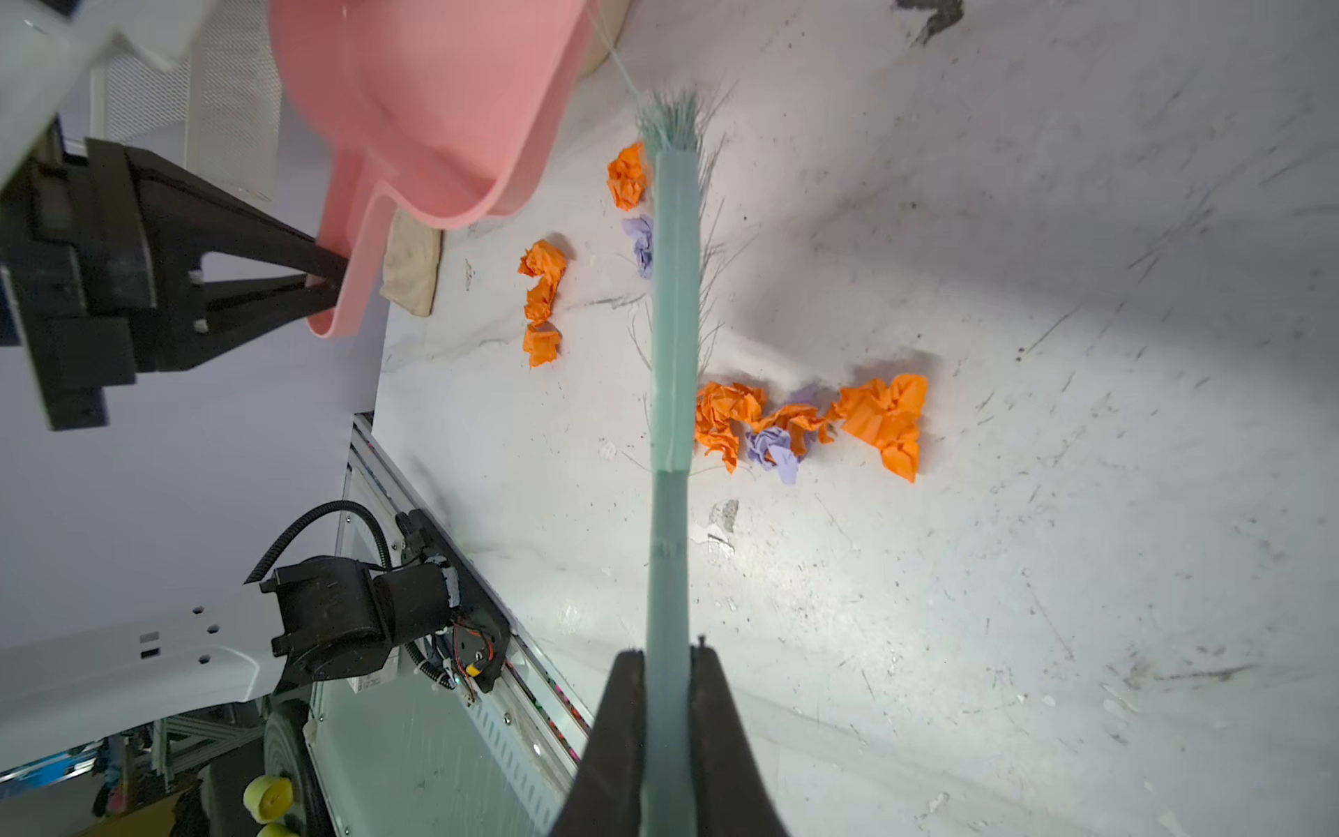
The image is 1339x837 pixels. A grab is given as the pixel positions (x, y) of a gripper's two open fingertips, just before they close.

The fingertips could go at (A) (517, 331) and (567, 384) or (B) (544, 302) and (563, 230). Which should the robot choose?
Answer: A

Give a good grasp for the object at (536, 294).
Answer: [[524, 289], [568, 302]]

